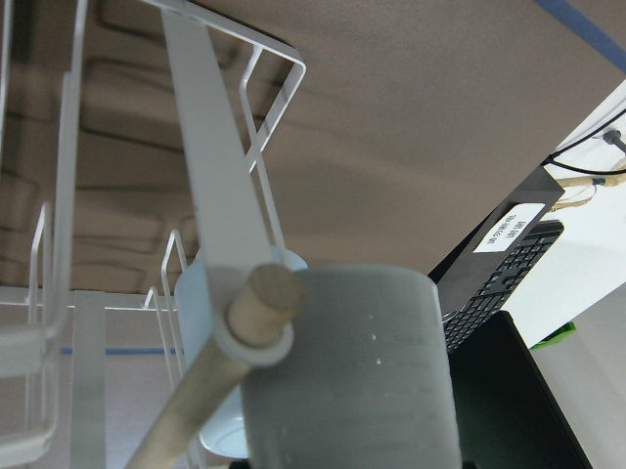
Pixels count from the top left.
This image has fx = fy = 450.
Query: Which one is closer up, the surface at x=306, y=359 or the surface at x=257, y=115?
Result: surface at x=306, y=359
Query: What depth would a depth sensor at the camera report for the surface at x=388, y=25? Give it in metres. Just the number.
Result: 0.246
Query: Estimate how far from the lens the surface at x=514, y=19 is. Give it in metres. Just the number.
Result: 0.265
